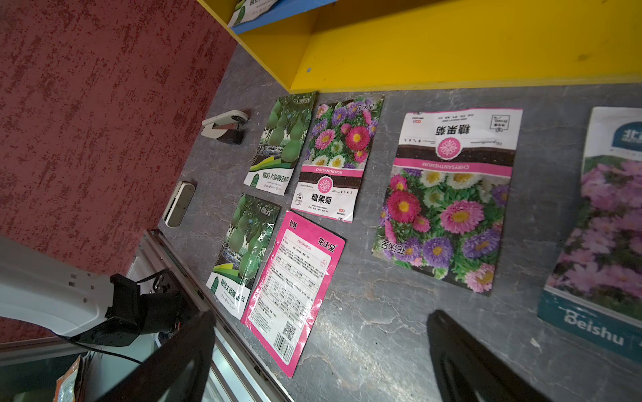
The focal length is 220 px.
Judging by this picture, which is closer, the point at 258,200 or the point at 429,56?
the point at 429,56

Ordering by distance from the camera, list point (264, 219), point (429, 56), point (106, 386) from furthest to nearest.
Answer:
point (106, 386), point (264, 219), point (429, 56)

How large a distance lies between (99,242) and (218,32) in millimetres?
629

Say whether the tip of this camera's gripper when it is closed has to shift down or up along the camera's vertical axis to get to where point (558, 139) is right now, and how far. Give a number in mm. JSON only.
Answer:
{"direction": "up", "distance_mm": 97}

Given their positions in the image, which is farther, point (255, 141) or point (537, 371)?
point (255, 141)

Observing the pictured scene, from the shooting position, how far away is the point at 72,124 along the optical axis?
493mm

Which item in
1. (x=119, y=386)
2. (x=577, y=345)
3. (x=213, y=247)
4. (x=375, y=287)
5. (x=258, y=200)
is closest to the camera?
(x=119, y=386)

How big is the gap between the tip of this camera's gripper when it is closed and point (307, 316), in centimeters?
21.5

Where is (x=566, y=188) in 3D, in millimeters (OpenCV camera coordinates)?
(210, -6, 188)

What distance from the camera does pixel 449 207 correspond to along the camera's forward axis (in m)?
0.232

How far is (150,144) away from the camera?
607 millimetres

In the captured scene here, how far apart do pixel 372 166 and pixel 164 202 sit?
2.116ft

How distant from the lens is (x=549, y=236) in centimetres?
18.7

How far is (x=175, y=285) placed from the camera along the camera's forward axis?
1.527ft

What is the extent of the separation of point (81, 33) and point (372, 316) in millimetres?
745

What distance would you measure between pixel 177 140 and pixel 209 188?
0.251 metres

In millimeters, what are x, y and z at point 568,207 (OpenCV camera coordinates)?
(208, 9, 185)

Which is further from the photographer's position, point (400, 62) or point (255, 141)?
point (255, 141)

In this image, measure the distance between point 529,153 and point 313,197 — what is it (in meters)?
0.241

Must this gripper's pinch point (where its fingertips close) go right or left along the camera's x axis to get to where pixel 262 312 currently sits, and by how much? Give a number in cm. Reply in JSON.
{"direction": "left", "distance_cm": 8.0}

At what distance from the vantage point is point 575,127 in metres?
0.195

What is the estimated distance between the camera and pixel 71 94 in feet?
1.577

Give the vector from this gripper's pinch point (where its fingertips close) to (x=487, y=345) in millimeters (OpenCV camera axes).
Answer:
(144, 67, 95)

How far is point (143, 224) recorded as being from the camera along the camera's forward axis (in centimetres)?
64.0

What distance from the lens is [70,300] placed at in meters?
0.280

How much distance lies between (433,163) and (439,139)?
28 mm

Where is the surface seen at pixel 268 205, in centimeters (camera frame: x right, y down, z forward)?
(-8.2, 1.3, 38.2)
